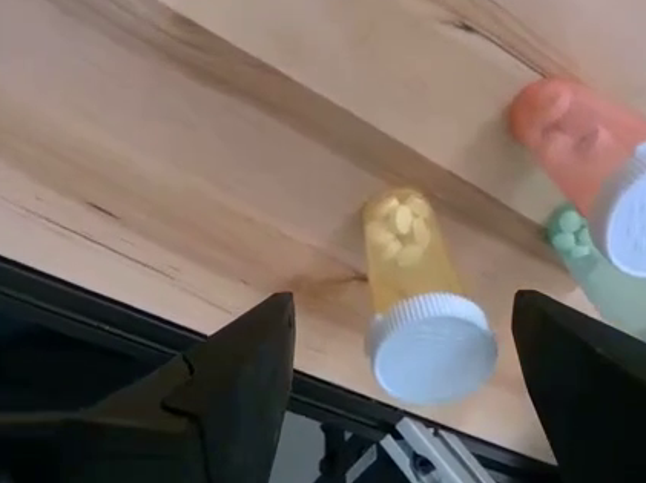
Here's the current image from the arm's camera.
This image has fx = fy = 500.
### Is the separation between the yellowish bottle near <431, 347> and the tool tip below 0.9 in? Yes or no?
Yes

